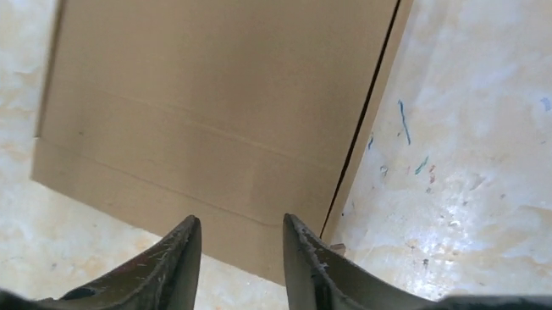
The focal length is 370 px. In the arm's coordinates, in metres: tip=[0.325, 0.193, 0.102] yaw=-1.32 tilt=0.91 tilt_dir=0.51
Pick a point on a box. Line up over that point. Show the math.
Box: pixel (220, 63)
Spot straight below the gripper: (270, 210)
Offset right in the picture ≈ -0.026 m
Offset up in the picture ≈ 0.078 m
Picture right, in the arm's axes = (cos(yaw), sin(yaw)) = (cos(-1.32), sin(-1.32)) = (0.248, -0.969)
Picture up, in the arm's axes = (-sin(yaw), cos(yaw)) = (0.969, 0.248)
Move = offset right × picture right + offset up × picture up = -0.026 × (0.248, -0.969) + 0.078 × (0.969, 0.248) = (0.069, 0.045) m
Target = tip + move = (0.325, 0.193) + (0.069, 0.045) = (0.394, 0.238) m
Length of the move = √(0.069² + 0.045²) = 0.082 m
Lined up to begin with (within 0.02 m)? 0.082 ≥ 0.02, so no
